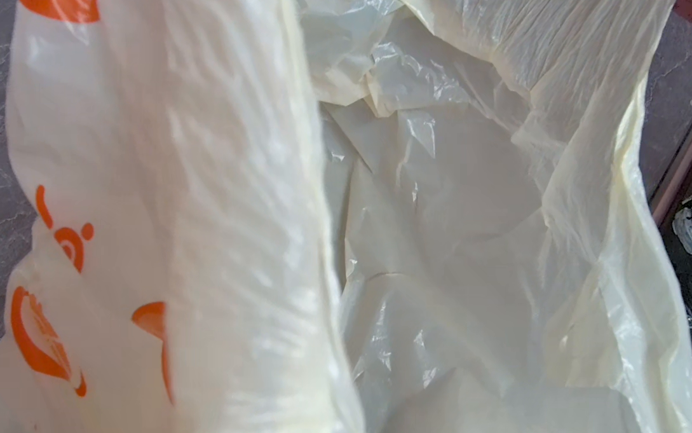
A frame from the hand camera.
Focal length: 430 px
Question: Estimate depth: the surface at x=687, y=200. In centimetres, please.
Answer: ~37.0 centimetres

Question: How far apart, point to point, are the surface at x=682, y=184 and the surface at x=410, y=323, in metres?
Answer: ~0.297 metres

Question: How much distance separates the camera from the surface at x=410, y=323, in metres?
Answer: ~0.265 metres

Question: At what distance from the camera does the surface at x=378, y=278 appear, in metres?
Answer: ~0.274 metres

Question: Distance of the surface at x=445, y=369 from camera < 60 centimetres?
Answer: yes

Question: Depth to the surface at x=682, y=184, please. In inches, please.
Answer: ~16.1 inches

